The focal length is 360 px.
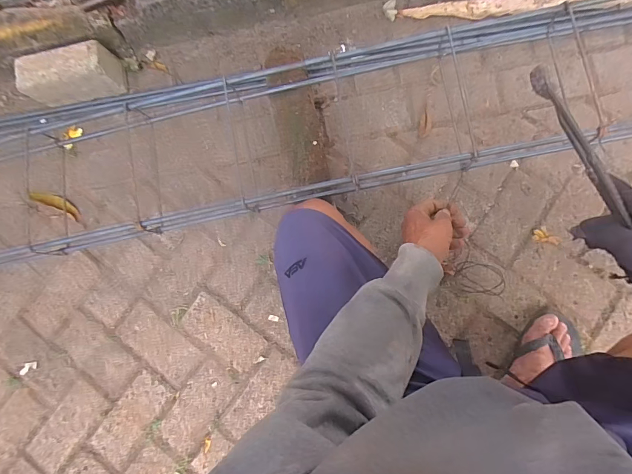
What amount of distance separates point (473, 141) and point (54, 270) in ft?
3.29

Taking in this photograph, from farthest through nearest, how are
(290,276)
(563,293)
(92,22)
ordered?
(92,22) > (563,293) > (290,276)

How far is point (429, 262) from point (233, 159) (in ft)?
1.89

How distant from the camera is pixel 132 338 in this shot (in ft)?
2.74

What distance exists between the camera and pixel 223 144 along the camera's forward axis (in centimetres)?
87.1

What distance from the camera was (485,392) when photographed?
1.214ft

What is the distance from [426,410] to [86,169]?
36.63 inches

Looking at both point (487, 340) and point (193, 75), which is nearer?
point (487, 340)

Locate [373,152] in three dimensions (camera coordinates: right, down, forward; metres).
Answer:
(0.134, -0.194, 0.812)

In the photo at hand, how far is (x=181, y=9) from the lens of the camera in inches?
31.84

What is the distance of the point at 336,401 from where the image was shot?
367 millimetres

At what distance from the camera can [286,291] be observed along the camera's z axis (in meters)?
0.55

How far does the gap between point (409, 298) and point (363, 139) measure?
48.0 centimetres

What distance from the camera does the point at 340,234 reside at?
1.760 feet

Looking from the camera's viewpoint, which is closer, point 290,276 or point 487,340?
point 290,276

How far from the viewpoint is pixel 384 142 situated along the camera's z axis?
0.81 m

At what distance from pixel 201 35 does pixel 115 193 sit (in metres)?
0.43

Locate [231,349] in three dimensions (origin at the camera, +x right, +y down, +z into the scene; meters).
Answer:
(-0.184, 0.248, 0.798)

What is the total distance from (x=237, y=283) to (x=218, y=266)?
0.203 ft

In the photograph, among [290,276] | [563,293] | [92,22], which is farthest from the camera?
[92,22]

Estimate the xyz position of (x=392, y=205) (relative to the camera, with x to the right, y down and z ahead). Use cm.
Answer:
(17.4, -7.0, 79.4)

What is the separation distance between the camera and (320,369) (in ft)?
1.34
